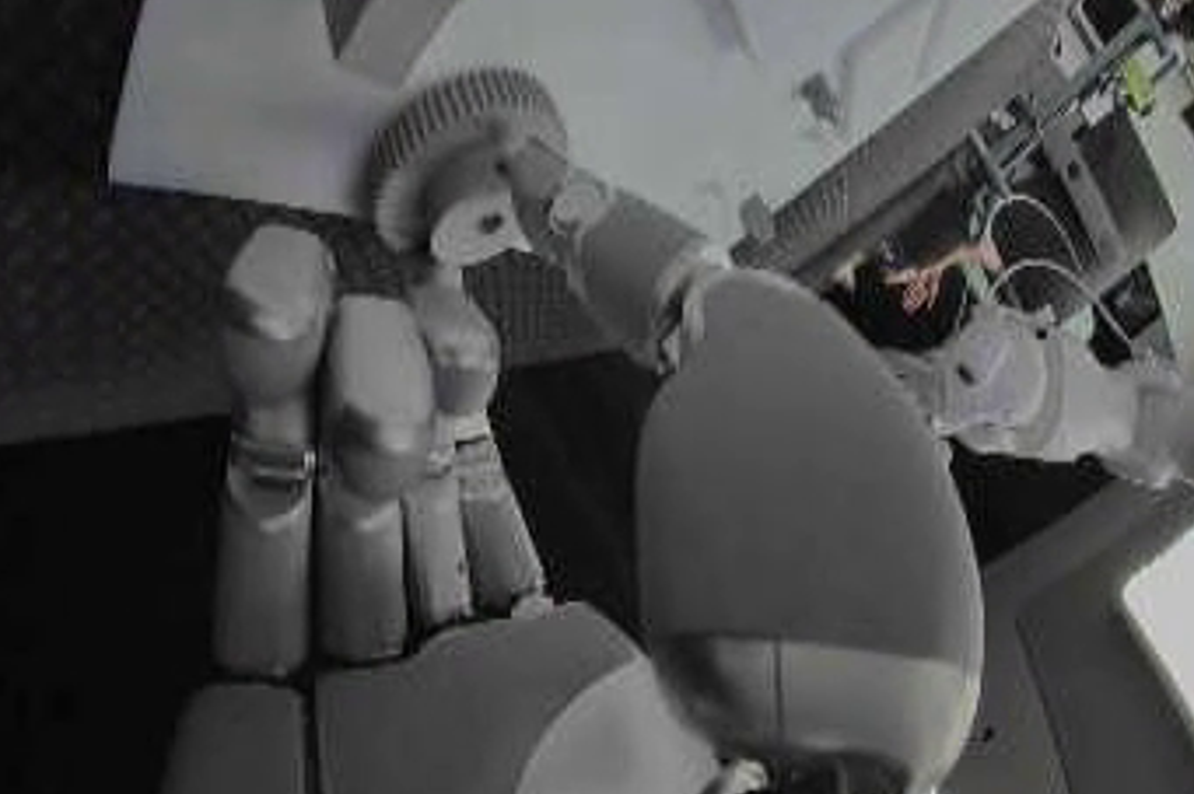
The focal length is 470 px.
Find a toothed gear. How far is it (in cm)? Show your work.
Location: (446, 120)
Edge pixels: (371, 201), (544, 88)
Size in the image = √((544 - 371)² + (201 - 88)²) = 207 px
Actual size ≈ 5.3 cm
Depth = focal length · actual size / size in the image = 470 · 5.3 / 207 = 12.0 cm
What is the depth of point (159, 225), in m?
0.105
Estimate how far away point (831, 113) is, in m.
0.192
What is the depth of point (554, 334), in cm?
35.6
